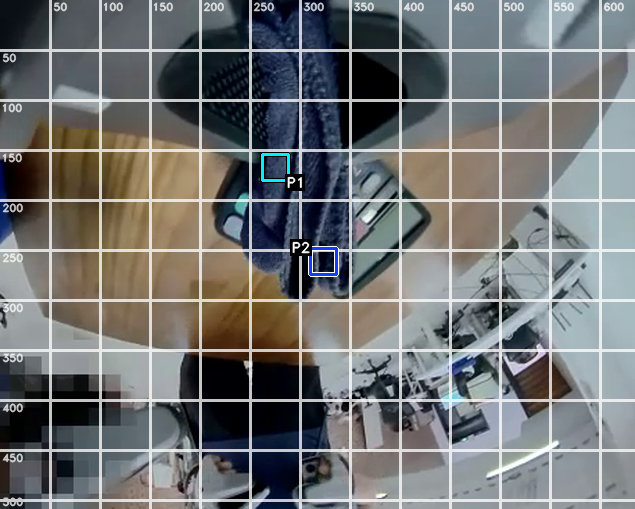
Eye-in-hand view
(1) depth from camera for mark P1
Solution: 7.0 centimeters
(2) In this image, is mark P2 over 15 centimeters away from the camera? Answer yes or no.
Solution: no
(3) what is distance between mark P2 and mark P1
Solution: 4.0 centimeters
